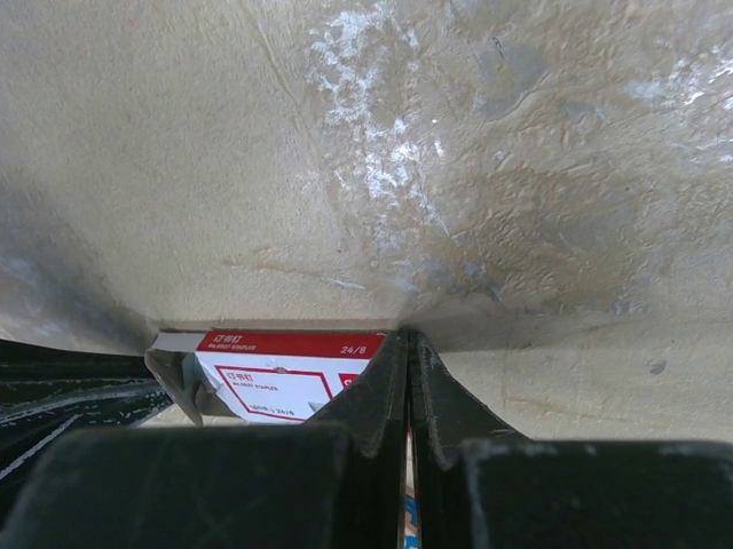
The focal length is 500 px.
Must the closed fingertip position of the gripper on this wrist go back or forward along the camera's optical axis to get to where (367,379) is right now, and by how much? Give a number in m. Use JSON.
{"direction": "back", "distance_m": 0.044}

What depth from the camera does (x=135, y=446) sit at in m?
0.04

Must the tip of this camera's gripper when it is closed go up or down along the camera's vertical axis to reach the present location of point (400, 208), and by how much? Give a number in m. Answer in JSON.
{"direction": "up", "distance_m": 0.044}

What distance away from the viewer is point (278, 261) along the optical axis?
146mm

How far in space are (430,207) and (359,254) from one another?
1.03 inches

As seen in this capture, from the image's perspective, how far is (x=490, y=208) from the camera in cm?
11.2

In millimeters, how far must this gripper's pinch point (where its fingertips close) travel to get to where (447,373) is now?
42

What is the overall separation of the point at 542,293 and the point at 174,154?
101 mm

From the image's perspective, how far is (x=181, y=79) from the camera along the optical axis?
119mm

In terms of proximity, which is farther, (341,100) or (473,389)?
(473,389)

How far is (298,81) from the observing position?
0.11 meters

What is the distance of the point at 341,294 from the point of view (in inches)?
5.78

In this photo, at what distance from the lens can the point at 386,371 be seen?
0.11 meters

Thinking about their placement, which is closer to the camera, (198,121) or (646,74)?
(646,74)

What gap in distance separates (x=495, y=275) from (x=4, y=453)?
15.9 centimetres

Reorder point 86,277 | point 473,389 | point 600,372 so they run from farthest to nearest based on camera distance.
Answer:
point 86,277 → point 473,389 → point 600,372

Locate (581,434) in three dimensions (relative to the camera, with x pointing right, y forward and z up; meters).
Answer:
(0.068, 0.151, -0.051)

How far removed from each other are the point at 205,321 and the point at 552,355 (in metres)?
0.12

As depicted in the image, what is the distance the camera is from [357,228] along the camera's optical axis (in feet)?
0.42

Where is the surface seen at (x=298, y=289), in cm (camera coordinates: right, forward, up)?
(-2.0, 15.1, -0.5)

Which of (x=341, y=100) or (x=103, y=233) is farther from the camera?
(x=103, y=233)

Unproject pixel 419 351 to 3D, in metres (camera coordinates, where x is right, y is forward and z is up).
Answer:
(0.013, 0.121, -0.019)

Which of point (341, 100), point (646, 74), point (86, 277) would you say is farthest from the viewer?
point (86, 277)

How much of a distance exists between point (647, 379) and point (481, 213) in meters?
0.07

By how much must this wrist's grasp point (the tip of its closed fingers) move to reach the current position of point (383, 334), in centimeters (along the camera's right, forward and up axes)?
(-0.7, 0.3, 1.0)

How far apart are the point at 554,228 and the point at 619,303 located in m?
0.03

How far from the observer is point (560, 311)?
124mm
